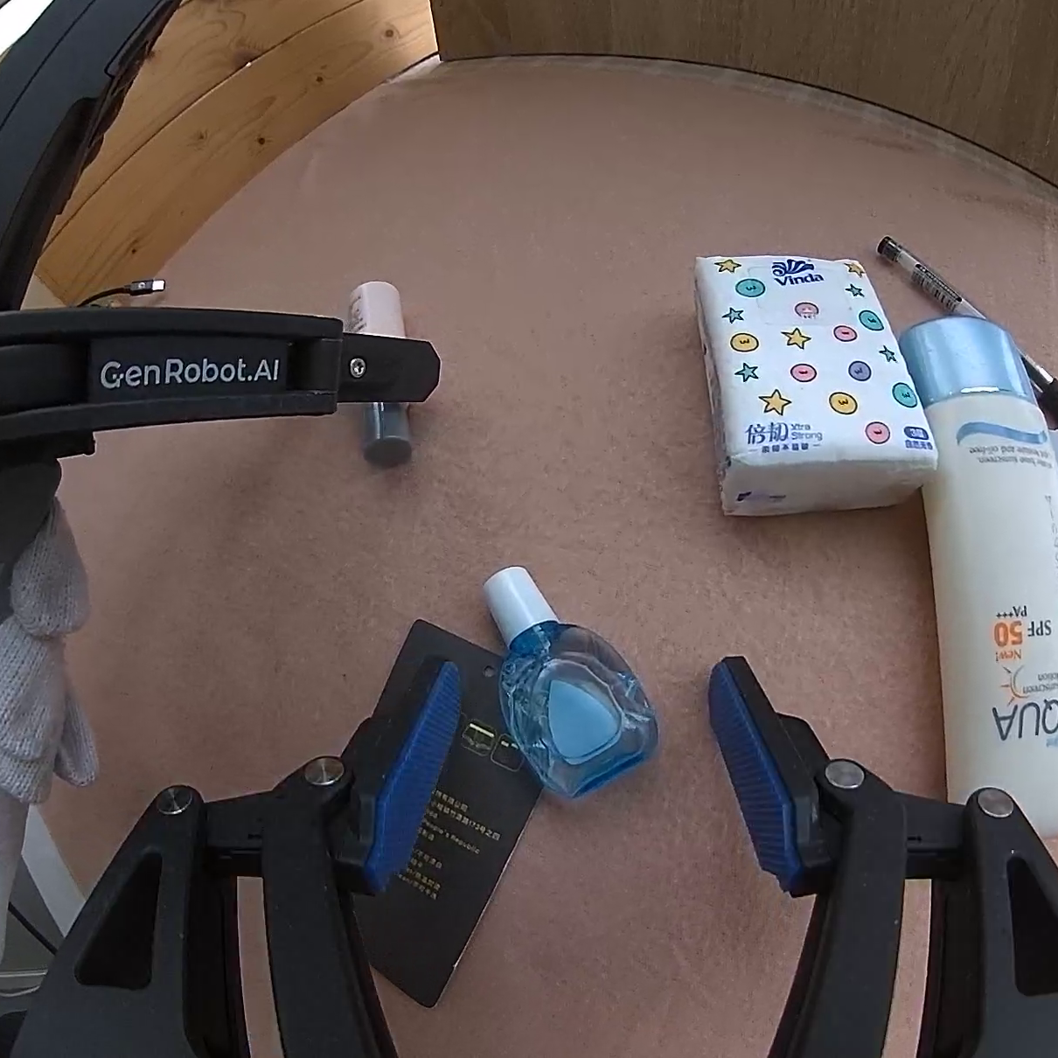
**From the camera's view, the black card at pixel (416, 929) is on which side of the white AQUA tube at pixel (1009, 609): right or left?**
left

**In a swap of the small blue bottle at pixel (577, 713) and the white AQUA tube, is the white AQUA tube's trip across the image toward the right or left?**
left

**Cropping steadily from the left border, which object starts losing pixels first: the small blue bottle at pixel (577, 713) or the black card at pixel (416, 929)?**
the black card

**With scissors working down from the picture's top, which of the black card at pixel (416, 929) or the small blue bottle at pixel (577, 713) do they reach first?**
the small blue bottle

